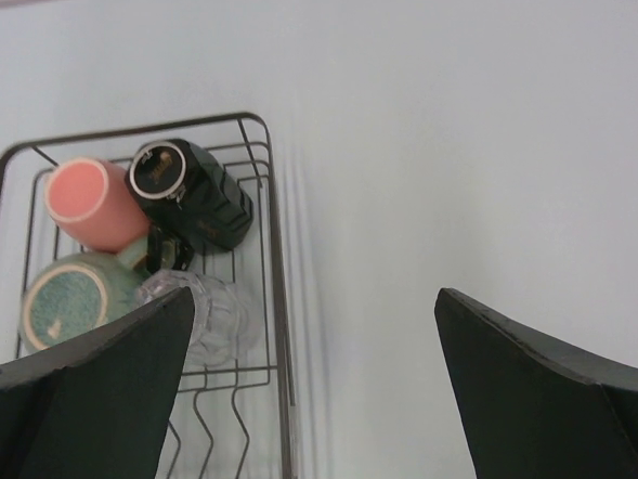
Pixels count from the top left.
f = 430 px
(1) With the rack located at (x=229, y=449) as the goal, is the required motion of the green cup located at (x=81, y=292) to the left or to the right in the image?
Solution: right
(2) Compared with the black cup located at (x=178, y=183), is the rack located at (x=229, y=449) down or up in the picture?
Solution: down
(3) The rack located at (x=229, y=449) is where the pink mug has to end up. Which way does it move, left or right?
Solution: right
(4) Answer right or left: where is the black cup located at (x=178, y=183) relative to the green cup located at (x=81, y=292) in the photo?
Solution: right
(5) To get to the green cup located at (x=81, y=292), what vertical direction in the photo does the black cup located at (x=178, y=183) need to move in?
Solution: down
